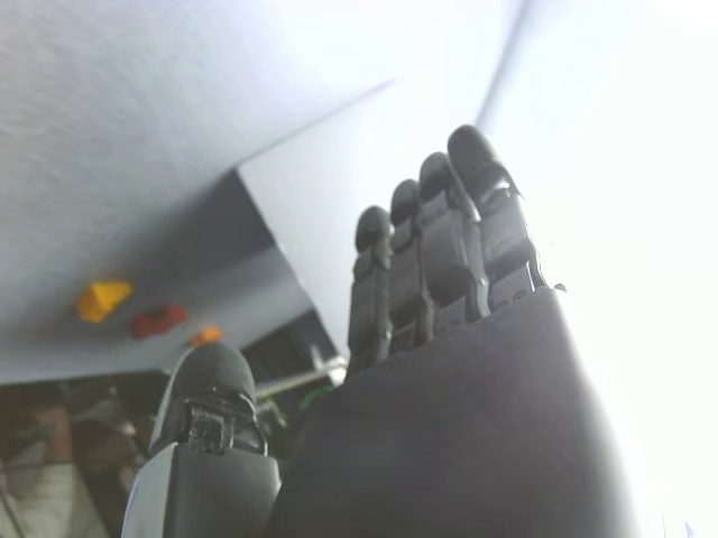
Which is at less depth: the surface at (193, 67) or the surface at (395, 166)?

surface at (193, 67)

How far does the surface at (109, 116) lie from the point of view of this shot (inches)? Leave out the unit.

7.2

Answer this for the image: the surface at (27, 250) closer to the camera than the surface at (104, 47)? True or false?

false

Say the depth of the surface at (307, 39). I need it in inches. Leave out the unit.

8.2

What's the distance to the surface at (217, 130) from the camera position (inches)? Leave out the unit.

9.1

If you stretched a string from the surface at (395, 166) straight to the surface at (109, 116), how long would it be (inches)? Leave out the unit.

6.6

